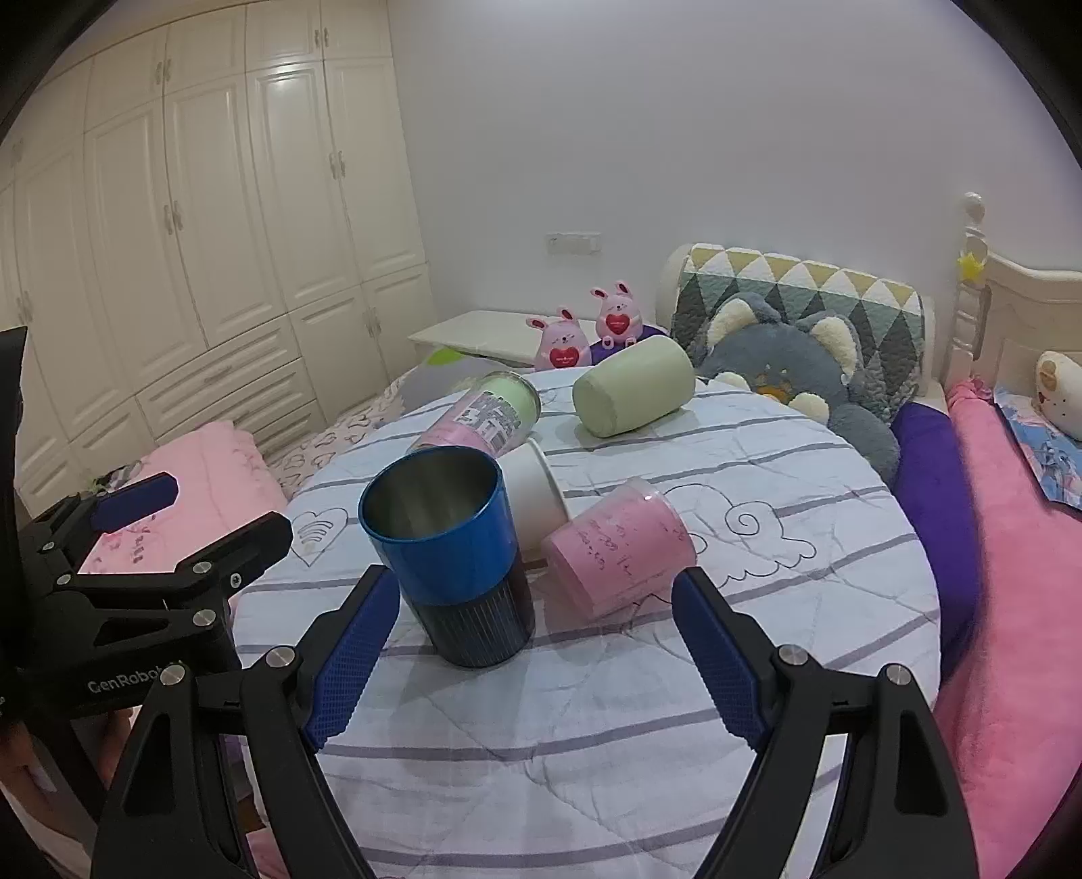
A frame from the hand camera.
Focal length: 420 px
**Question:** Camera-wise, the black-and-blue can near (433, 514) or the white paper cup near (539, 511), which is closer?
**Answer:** the black-and-blue can

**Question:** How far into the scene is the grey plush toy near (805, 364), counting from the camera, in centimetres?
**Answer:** 70.0 centimetres

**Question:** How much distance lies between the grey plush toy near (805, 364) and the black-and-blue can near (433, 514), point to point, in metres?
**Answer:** 0.812 metres

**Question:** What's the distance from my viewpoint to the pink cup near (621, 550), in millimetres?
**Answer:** 206 millimetres

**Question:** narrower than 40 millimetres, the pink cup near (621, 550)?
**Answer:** no

